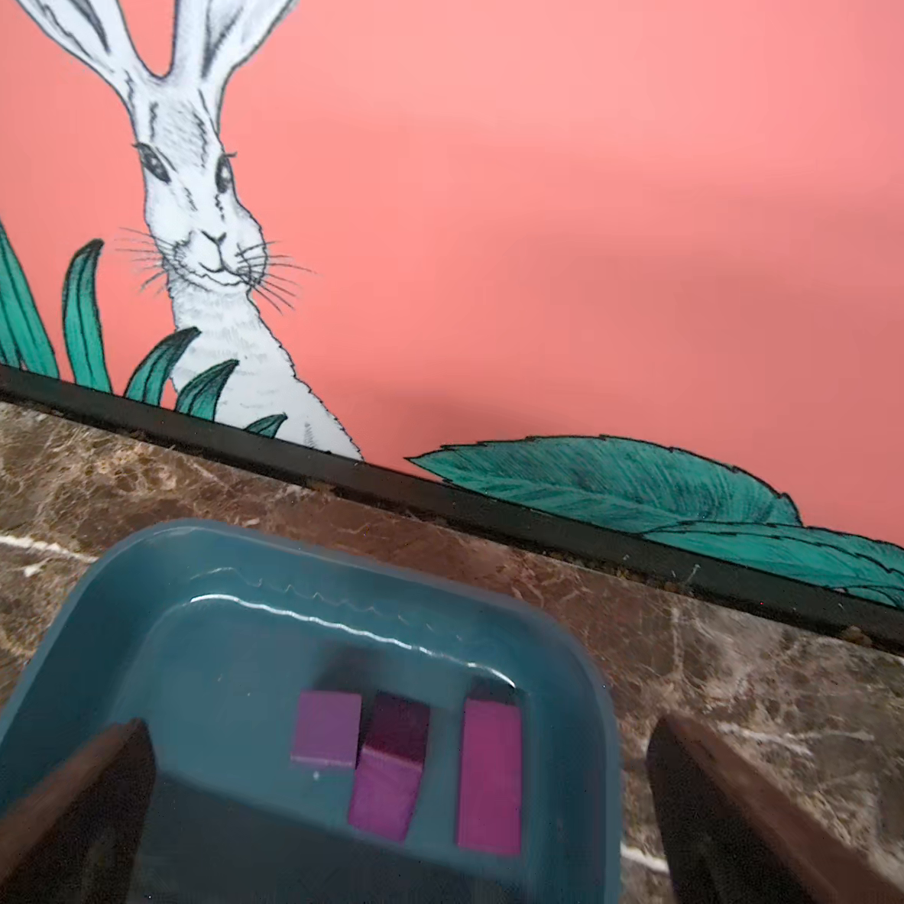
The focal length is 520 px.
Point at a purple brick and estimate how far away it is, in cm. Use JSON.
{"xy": [487, 832], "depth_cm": 23.3}
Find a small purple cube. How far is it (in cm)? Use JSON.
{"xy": [329, 711], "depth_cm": 24.2}
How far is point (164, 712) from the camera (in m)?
0.264
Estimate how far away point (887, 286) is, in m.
0.197
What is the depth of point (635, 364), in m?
0.253
